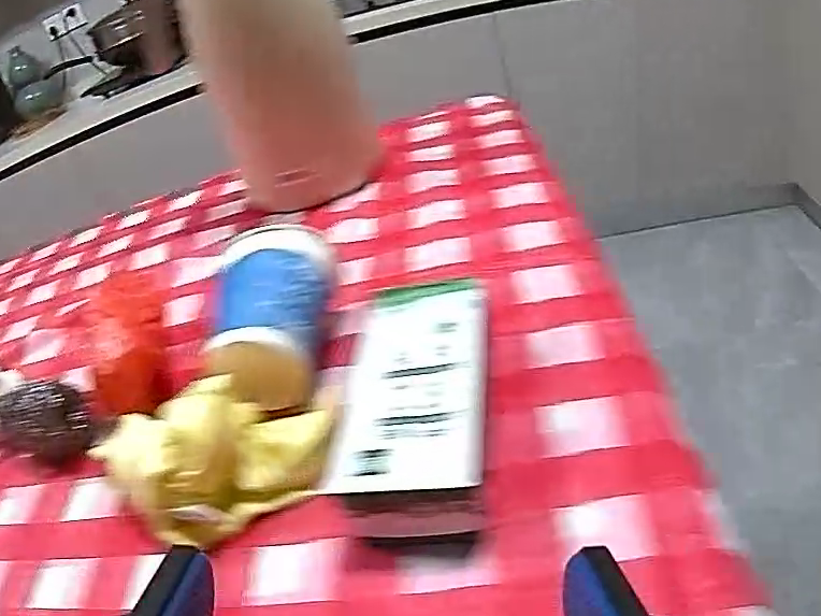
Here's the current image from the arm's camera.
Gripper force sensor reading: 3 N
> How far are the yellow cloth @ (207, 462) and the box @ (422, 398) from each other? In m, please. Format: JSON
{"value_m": 0.095}
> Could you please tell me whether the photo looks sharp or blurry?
Rather blurry
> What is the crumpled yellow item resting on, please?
A checkered tablecloth
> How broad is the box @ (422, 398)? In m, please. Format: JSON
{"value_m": 0.058}
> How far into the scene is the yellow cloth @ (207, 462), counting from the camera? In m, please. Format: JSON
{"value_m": 0.274}
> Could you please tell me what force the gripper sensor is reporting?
3 N
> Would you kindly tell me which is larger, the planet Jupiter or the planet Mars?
Jupiter
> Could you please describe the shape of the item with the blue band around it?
It is roughly cylindrical.
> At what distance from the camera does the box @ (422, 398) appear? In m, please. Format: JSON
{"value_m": 0.263}
